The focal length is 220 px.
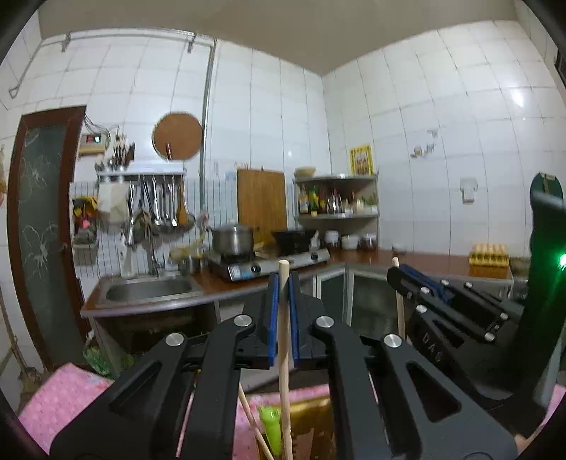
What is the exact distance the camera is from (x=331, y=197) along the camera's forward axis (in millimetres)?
1751

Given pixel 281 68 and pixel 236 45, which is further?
pixel 281 68

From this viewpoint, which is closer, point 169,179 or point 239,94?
point 169,179

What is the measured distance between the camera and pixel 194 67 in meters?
1.294

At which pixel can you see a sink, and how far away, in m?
(148, 288), 0.905 m

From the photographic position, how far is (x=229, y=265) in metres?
1.041

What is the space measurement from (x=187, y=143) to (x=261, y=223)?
0.813 metres

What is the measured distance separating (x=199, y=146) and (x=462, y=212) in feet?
6.388

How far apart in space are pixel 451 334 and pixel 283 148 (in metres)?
1.905

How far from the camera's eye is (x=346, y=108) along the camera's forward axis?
195.3 centimetres

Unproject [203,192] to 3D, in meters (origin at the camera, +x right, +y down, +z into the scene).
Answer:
(-0.534, -0.223, 1.403)

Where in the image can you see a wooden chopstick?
[284,354]

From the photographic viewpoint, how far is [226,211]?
1.527m

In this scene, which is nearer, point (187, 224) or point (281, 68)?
point (187, 224)

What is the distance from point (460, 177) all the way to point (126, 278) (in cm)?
231.7

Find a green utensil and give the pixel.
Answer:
(270, 429)

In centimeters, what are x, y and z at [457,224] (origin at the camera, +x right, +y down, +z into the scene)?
(129.0, -1.0, 123.1)

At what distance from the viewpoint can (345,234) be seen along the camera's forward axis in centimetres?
204.0

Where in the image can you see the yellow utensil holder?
[311,417]

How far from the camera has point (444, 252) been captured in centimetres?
132.4

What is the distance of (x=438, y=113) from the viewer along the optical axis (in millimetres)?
1230
